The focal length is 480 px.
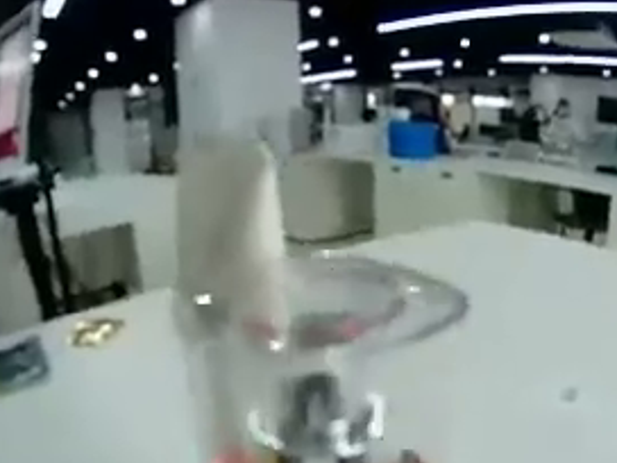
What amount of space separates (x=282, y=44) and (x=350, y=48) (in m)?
1.130

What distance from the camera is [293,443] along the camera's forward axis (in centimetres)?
6.8

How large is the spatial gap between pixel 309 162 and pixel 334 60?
94.52 inches

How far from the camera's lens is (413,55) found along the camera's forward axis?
18.530 feet

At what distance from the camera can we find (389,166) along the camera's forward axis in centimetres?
292.8

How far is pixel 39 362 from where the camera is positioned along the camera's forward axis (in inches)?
15.84

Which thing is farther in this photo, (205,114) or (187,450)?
(205,114)

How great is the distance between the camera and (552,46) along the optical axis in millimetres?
5334

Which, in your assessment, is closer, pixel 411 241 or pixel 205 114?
pixel 411 241

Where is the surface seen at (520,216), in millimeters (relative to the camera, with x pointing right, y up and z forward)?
(1284, 136, 2706)

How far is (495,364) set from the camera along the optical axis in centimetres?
36.5

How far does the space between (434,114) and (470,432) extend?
5.299 m

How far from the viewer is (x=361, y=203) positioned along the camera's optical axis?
12.731ft

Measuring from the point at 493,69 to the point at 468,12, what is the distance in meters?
0.926

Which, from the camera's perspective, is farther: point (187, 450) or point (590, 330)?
point (590, 330)

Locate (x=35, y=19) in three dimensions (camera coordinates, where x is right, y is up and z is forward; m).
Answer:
(-0.363, 0.313, 0.527)

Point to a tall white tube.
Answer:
(227,284)

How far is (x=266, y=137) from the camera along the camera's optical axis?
436.4 cm
